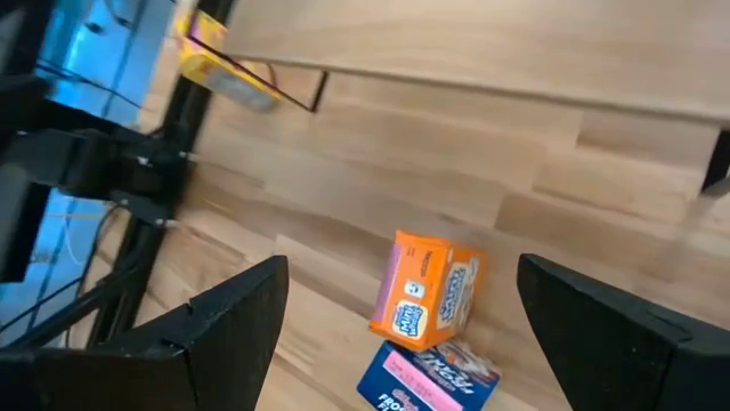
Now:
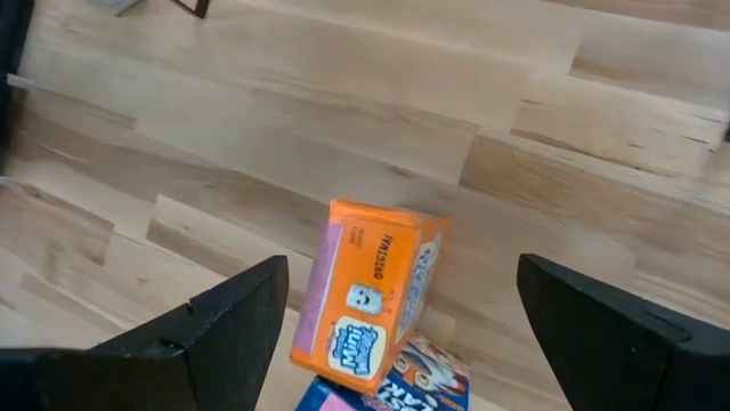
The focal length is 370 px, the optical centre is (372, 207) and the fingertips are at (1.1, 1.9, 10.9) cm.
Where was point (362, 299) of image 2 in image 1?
[413, 289]
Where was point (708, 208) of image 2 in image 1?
[692, 247]
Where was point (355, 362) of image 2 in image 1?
[408, 328]
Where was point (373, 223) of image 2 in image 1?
[421, 244]
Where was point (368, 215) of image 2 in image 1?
[419, 239]
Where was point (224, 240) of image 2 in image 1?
[323, 268]
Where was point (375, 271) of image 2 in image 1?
[421, 272]
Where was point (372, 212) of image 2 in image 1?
[421, 238]
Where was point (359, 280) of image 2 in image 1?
[412, 277]
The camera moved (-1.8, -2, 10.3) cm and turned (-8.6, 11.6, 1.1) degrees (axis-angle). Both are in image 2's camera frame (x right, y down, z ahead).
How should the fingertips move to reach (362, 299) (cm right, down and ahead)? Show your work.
Same point in image 1: (413, 289)
Lens distortion: small
Corrected for the turn = (413, 289) rotated by (8.6, -11.6, -1.1) degrees = (339, 232)
Parallax in y = 232 - 299 = -67 px
Pixels from centre = 232 - 207 = 25 px
Depth = (focal length * move down - pixels from centre * move ahead) / parallax = (370 * (-2) - 25 * 10.3) / (-67) = (-740 - 257.5) / (-67) = -997.5 / (-67) = 14.9 cm
Right of the camera = (x - centre x) * depth / focal length = (362 - 372) * 14.9 / 370 = -0.4 cm
Down from the camera = (y - centre y) * depth / focal length = (299 - 207) * 14.9 / 370 = 3.7 cm
From the fingertips = (right, down, depth) - fingertips = (-0.4, 3.7, 14.9) - (1.1, 1.9, 10.9) = (-1.5, 1.8, 4.0) cm
Between the fingers? no
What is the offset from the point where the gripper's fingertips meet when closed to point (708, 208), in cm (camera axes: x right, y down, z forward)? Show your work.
Same point in image 1: (692, 247)
Lens distortion: small
Corrected for the turn = (692, 247) rotated by (8.6, -11.6, -1.1) degrees = (579, 185)
Parallax in x = 579 - 708 = -129 px
Pixels from centre = 579 - 372 = 207 px
Depth = (focal length * move right - pixels from centre * move ahead) / parallax = (370 * (-1.8) - 207 * 10.3) / (-129) = (-666 - 2132.1) / (-129) = -2798.1 / (-129) = 21.7 cm
Right of the camera ≈ 20.0 cm
Down from the camera ≈ 0.1 cm
From the fingertips = (right, down, depth) - fingertips = (20.0, 0.1, 21.7) - (1.1, 1.9, 10.9) = (18.9, -1.8, 10.8) cm
Between the fingers? no
